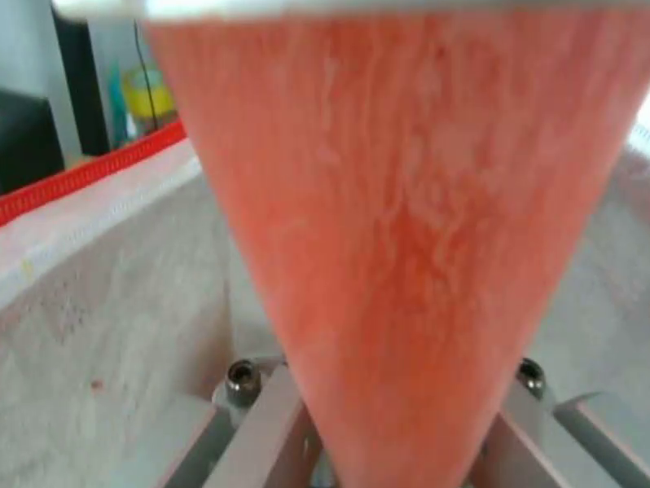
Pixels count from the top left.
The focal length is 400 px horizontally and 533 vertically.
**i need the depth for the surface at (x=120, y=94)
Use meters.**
I'd estimate 0.89 meters.

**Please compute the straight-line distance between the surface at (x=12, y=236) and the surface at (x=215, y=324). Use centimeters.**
Close to 14 centimeters.

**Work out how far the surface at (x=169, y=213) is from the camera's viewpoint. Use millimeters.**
210 millimeters or so.

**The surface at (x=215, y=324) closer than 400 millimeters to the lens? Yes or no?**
Yes.

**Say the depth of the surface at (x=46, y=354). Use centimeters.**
About 17 centimeters from the camera.

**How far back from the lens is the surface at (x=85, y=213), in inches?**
Maybe 7 inches.

